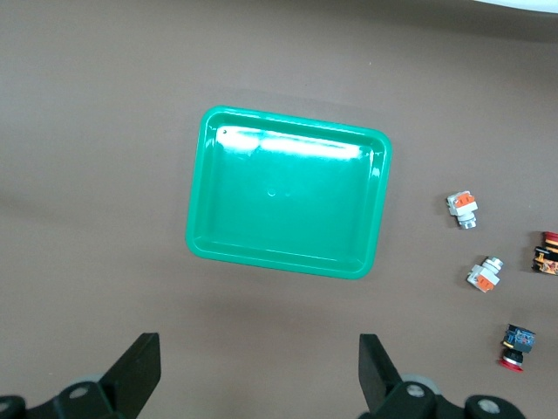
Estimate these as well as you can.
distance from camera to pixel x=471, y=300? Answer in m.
Its depth is about 0.63 metres.
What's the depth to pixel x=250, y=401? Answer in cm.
Around 64 centimetres.
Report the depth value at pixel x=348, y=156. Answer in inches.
24 inches, roughly.
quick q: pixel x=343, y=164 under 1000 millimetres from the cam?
Yes
